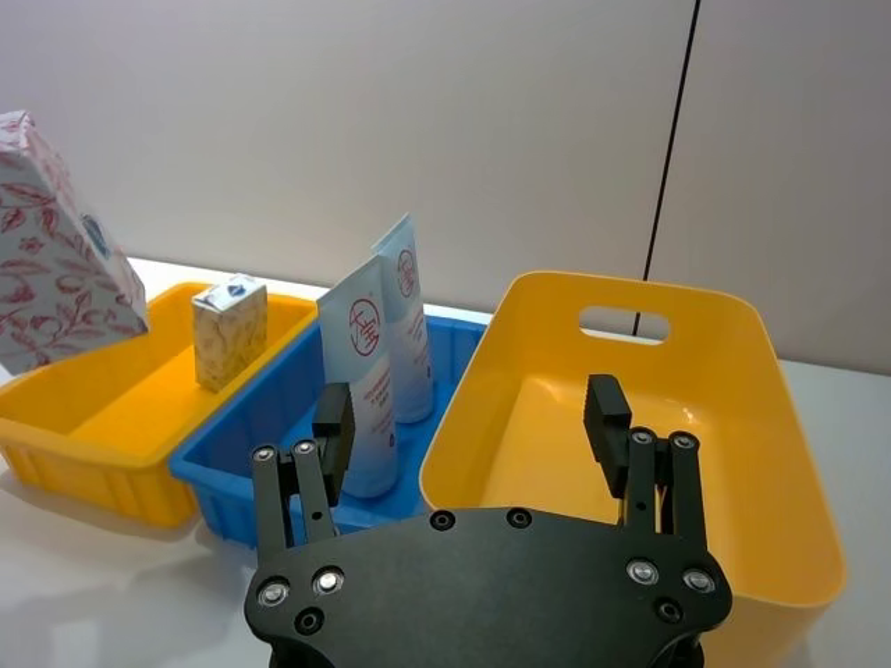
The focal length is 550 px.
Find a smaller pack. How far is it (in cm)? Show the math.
Location: (229, 330)
Edge pixels: (192, 333), (266, 333)
Size in the image = 266 - 192 = 74 px
True size ≈ 6.5 cm
Distance = focal length × true size / size in the image = 550 × 6.5 / 74 = 48.3 cm
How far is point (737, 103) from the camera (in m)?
0.439
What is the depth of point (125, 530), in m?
0.373
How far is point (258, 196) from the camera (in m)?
0.659
